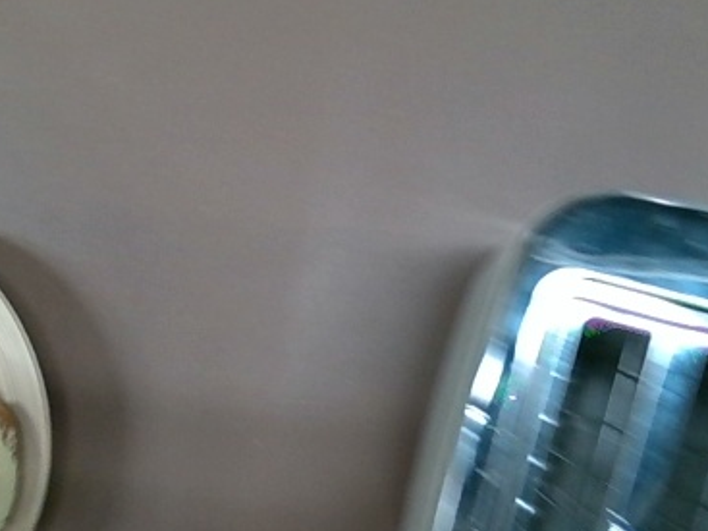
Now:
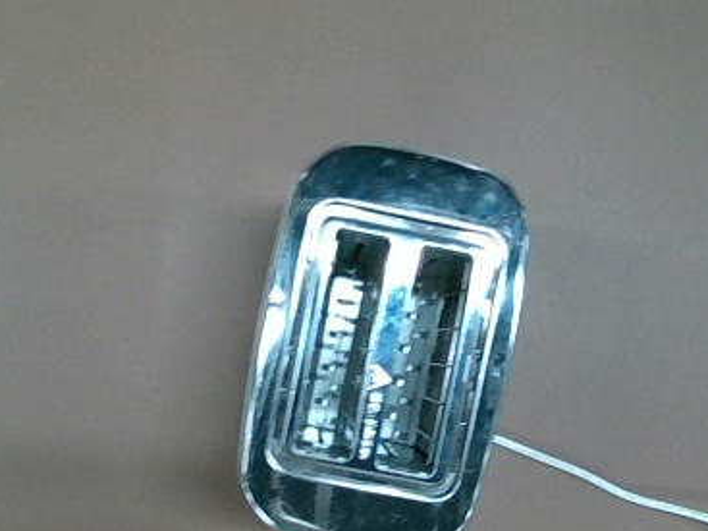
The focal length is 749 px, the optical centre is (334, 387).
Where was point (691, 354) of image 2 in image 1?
out of view
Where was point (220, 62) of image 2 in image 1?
[385, 66]
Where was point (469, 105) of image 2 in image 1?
[704, 133]
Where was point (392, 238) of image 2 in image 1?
[656, 331]
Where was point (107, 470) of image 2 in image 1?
out of view
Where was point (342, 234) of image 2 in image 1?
[580, 319]
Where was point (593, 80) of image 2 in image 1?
out of view
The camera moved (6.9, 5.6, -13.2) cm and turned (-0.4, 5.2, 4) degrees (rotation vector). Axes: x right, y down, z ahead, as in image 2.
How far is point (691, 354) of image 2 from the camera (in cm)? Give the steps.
In image 1: out of view, so can't triangulate
Estimated depth ≈ 64.6 cm
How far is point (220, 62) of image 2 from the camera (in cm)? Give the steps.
In image 1: (385, 66)
Lens distortion: small
Without the rotation = (385, 66) rotated by (0.4, -5.2, -4) degrees = (294, 60)
Disparity in x = 294 - 220 = 74 px
Pixels from centre = 294 - 334 = -40 px
Depth = (focal length · move right - pixels from centre · move ahead) / disparity = (749 · 6.9 - (-40) · (-13.2)) / 74 = (5168.1 - 528) / 74 = 4640.1 / 74 = 62.7 cm
